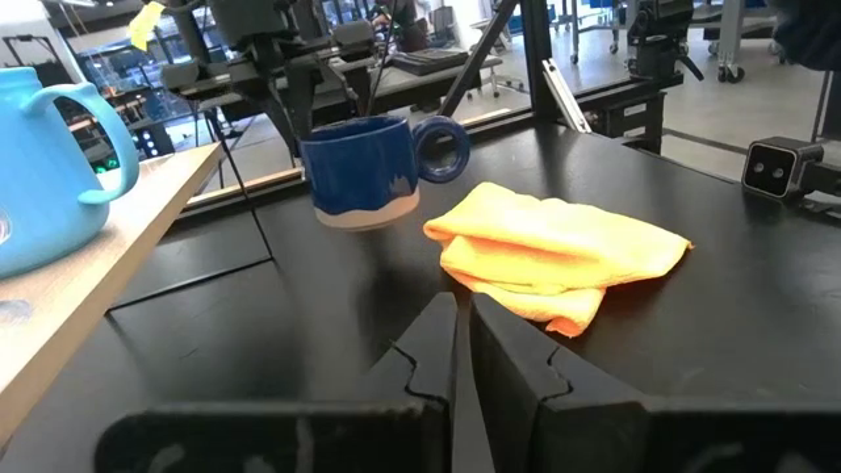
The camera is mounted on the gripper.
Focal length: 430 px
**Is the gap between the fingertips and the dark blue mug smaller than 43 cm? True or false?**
True.

